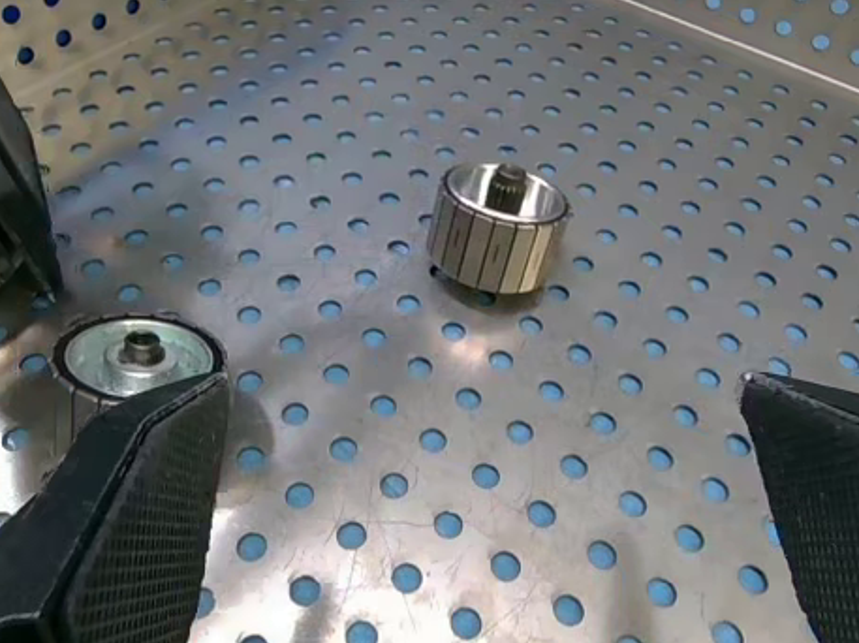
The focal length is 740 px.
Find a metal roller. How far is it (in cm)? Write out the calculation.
Pixel: (497, 226)
Opposite edges: (475, 288), (516, 165)
Span in the image = √((516 - 475)² + (288 - 165)²) = 130 px
Physical span ≈ 3.5 cm
Distance = focal length · physical span / span in the image = 740 · 3.5 / 130 = 19.9 cm
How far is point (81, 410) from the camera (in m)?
0.151
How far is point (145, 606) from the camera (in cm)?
7.1
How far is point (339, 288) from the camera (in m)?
0.210
